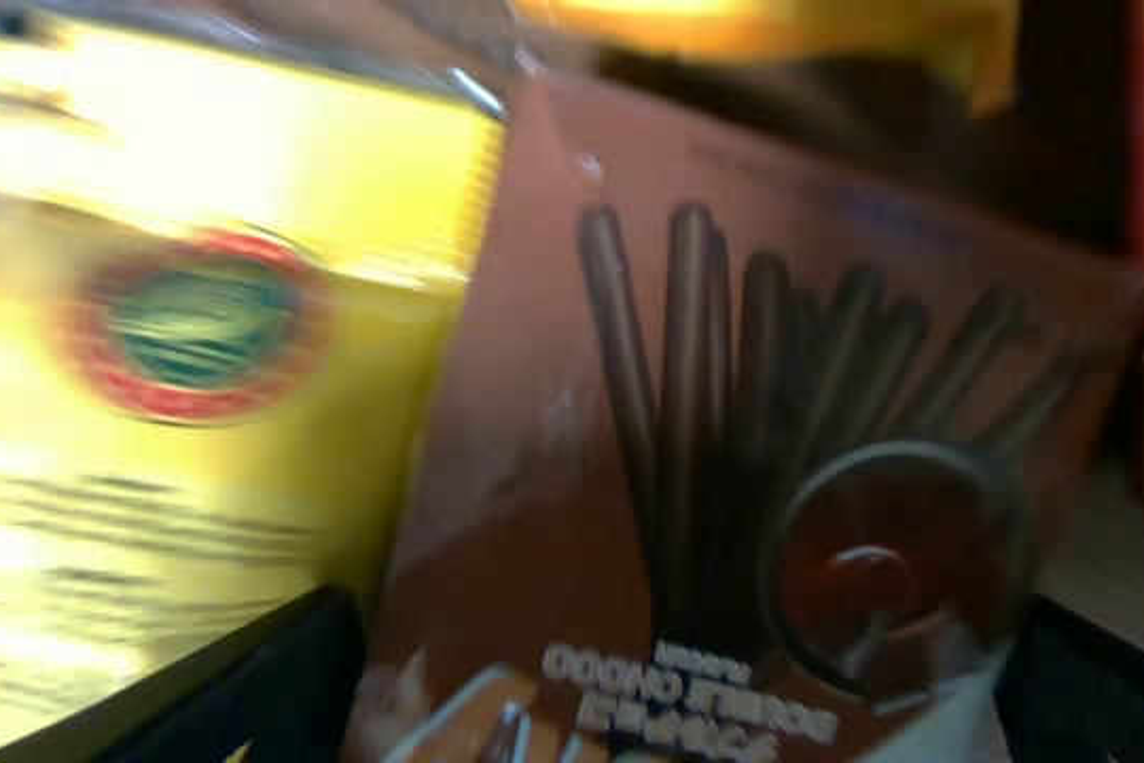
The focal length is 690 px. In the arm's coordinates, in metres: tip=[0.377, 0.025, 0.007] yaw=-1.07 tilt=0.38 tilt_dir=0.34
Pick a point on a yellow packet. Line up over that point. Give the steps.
Yellow packet: at (240, 198)
Where the gripper would land: (665, 626)
Error right in the image ≈ -0.053 m
Error up in the image ≈ 0.057 m
Image right, in the arm's axes = (cos(yaw), sin(yaw)) = (cos(-1.07), sin(-1.07)) = (0.480, -0.877)
Image up, in the arm's axes = (-sin(yaw), cos(yaw)) = (0.877, 0.480)
Move = error right * image right + error up * image up = -0.053 * (0.480, -0.877) + 0.057 * (0.877, 0.480) = (0.025, 0.074) m
New position = tip + move = (0.377, 0.025) + (0.025, 0.074) = (0.402, 0.099) m
Distance to move = sqrt(0.025^2 + 0.074^2) = 0.078 m
Already lined up (within 0.02 m)? 0.078 >= 0.02, so no
